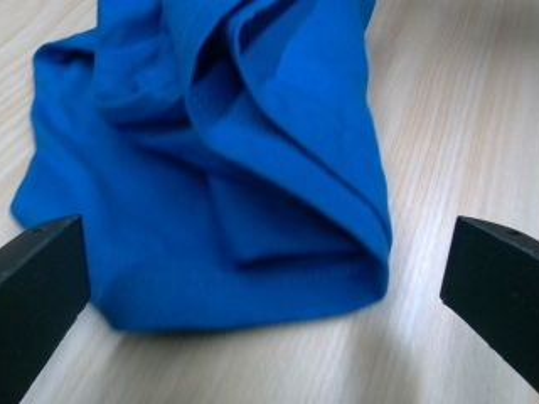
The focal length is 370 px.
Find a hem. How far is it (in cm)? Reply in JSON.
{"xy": [238, 307], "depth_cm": 10.7}
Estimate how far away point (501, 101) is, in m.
0.165
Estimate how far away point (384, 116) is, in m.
0.158
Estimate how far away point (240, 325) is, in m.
0.107
